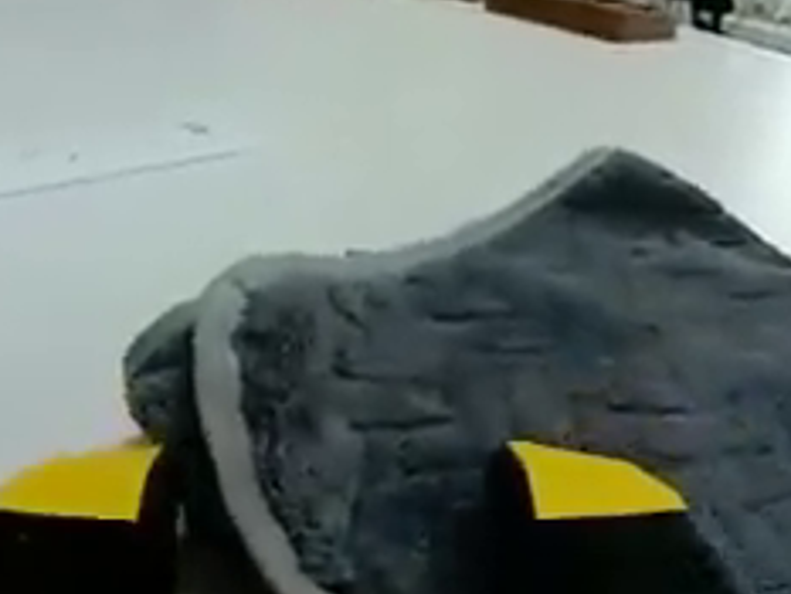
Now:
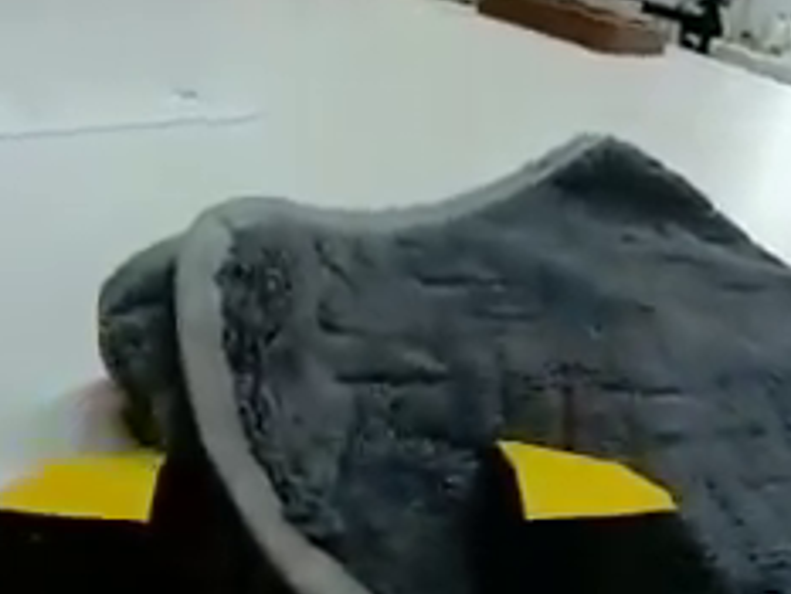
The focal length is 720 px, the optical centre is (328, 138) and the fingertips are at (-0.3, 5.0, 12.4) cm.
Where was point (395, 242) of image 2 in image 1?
[406, 281]
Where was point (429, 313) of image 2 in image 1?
[440, 353]
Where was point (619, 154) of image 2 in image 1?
[629, 167]
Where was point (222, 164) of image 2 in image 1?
[234, 201]
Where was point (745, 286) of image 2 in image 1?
[755, 294]
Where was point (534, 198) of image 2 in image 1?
[543, 221]
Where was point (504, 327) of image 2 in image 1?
[514, 362]
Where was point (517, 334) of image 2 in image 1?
[527, 368]
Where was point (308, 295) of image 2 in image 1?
[321, 350]
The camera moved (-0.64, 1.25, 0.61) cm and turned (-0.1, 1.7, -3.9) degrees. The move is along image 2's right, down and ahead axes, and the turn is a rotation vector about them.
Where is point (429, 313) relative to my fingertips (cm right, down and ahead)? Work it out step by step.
Match in image 1: (440, 353)
Lens distortion: too large to triangulate
Depth by eye ~ 15.5 cm
Right of the camera = (x - centre x) * depth / focal length = (429 - 328) * 15.5 / 720 = 2.2 cm
Down from the camera = (y - centre y) * depth / focal length = (313 - 138) * 15.5 / 720 = 3.8 cm
Offset = (right, down, depth) - fingertips = (2.2, 3.8, 15.5) - (-0.3, 5.0, 12.4) = (2.5, -1.2, 3.1) cm
Between the fingers? no
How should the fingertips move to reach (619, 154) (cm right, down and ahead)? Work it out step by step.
Match in image 1: (629, 167)
Lens distortion: too large to triangulate
Depth by eye ~ 25.9 cm
Right of the camera ~ 11.1 cm
Down from the camera ~ 0.6 cm
Offset = (right, down, depth) - fingertips = (11.1, 0.6, 25.9) - (-0.3, 5.0, 12.4) = (11.4, -4.4, 13.5) cm
Between the fingers? no
